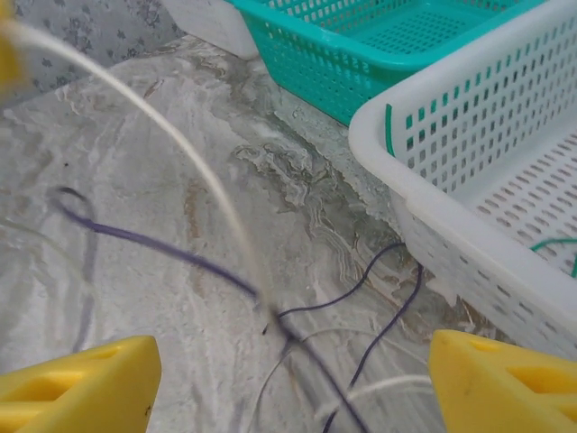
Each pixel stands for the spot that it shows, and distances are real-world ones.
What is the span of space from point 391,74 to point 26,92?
0.54 metres

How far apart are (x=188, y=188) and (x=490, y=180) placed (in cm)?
25.0

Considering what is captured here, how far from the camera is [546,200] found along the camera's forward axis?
25.5cm

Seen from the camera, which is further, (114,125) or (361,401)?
(114,125)

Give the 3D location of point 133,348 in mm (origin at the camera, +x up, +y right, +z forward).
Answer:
(-31, -37, 82)

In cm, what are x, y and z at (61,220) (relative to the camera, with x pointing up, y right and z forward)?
(-0.3, -20.2, 30.9)

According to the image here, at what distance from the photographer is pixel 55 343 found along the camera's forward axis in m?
0.23

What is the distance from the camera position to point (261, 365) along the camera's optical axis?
0.687 ft

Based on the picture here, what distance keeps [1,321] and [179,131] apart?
0.23 metres

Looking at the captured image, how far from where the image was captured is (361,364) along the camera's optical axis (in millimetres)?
204

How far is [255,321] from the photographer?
22.8cm

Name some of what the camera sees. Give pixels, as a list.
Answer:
- cream cable (201, 163)

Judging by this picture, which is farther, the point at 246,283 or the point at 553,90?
the point at 553,90

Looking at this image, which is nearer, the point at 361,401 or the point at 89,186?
the point at 361,401

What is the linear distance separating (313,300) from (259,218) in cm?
8.5

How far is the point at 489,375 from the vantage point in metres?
0.07

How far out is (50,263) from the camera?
279 millimetres

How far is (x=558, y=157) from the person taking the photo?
0.28 metres
